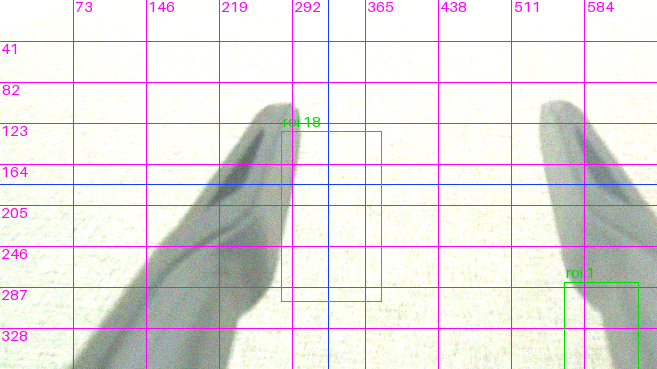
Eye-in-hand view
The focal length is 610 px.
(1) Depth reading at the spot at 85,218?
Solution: about 28.3 cm
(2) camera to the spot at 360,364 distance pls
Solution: about 21.2 cm
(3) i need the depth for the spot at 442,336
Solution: about 21.3 cm
